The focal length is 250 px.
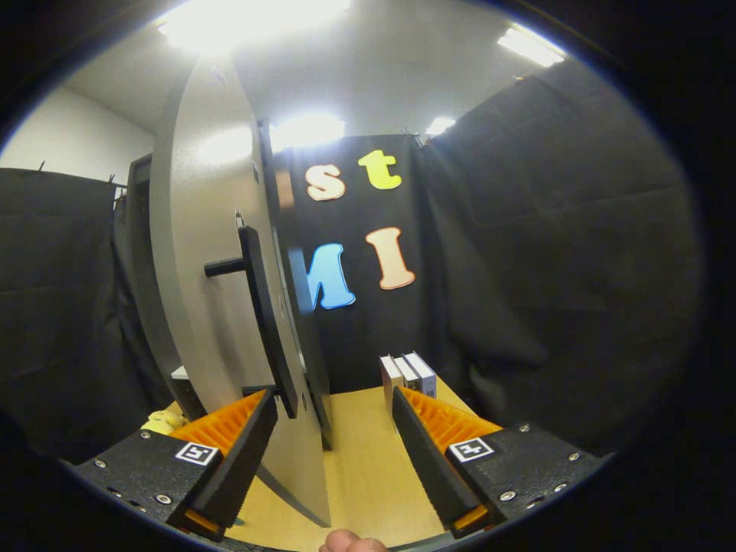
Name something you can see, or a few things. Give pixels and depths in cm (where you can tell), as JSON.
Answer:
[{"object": "wooden table", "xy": [361, 452], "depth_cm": 49.5}, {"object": "grey cabinet door", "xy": [199, 253]}]

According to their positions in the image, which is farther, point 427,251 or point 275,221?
point 427,251

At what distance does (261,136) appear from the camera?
399 millimetres

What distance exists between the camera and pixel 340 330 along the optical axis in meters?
1.060

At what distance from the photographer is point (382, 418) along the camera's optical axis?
66.5 centimetres

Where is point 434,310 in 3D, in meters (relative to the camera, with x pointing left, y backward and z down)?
(-0.303, -1.102, 0.177)

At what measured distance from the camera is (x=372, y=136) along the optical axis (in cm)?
117.4

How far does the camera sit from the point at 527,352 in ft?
2.449

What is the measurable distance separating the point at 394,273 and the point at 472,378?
0.674 metres

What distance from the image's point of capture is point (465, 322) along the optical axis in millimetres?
1016

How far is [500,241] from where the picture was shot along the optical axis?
843 millimetres

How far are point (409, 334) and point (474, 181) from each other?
79.9 cm

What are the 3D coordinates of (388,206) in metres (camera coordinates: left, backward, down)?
(-0.101, -1.133, -0.371)

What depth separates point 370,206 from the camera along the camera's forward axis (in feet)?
3.687

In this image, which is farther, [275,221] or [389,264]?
[389,264]

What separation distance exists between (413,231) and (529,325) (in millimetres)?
680

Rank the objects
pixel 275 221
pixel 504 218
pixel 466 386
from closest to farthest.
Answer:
pixel 275 221 < pixel 504 218 < pixel 466 386

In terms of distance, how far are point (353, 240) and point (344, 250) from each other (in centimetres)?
6.4
